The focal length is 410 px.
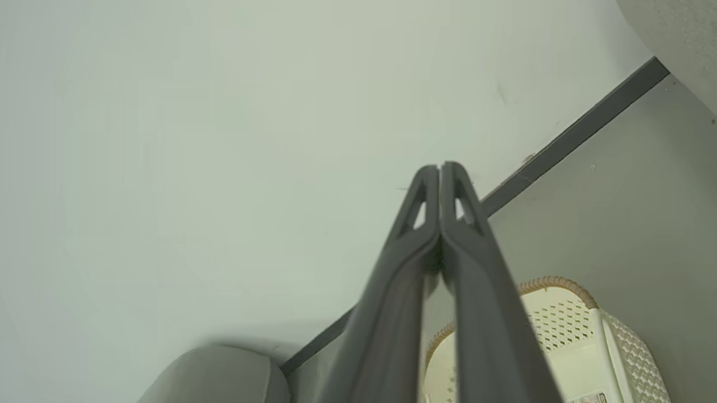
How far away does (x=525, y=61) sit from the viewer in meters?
0.543

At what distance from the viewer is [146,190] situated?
79.6cm

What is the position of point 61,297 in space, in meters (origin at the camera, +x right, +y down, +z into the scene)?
(-0.709, 0.228, 1.095)

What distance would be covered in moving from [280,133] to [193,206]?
0.263m

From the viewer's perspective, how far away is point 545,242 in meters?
0.641

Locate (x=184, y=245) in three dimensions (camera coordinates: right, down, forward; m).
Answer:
(-0.355, 0.088, 0.914)

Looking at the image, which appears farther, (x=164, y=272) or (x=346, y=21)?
(x=164, y=272)

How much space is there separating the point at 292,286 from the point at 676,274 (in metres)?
0.787

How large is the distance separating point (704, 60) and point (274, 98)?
1.765 feet

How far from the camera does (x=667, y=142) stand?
1.665 feet

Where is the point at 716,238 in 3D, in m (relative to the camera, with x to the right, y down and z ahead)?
(0.412, 0.046, 0.413)

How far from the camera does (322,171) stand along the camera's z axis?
734 millimetres

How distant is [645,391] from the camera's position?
337mm

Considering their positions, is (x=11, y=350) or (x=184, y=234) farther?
(x=11, y=350)

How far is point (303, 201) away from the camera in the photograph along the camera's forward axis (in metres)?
0.796

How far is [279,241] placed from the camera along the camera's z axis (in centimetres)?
89.0

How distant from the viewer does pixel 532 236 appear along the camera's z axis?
0.669m

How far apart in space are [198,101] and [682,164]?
2.284 feet

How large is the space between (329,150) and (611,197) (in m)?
0.453

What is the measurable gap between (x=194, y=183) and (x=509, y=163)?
0.565 metres

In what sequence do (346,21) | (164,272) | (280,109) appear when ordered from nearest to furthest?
(346,21) < (280,109) < (164,272)

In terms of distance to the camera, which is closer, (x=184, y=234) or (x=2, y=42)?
(x=2, y=42)

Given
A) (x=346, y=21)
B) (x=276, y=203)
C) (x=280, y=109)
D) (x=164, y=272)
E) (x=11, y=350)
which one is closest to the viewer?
(x=346, y=21)
